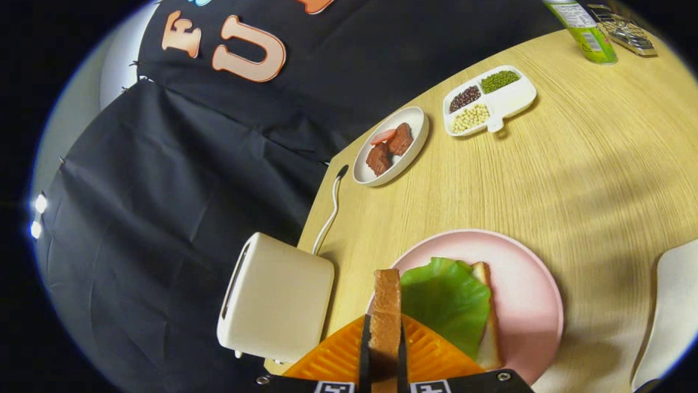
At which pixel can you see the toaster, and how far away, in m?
column 278, row 302, 0.309 m
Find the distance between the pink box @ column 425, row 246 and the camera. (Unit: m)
I don't see any pink box in this image.
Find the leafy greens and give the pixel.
column 445, row 301
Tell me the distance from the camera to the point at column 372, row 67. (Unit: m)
About 0.621 m
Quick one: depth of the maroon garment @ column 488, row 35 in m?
I can't find the maroon garment in this picture.
